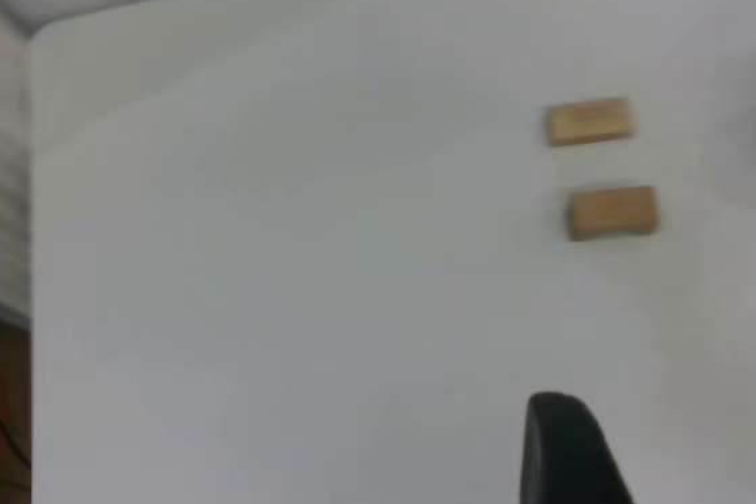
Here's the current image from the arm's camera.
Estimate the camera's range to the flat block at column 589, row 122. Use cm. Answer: 65.2cm
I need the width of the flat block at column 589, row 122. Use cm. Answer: 3.2cm
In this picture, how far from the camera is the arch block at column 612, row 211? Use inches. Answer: 24.0in
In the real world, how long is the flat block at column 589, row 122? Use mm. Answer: 64mm
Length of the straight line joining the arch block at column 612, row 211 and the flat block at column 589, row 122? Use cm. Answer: 8.3cm
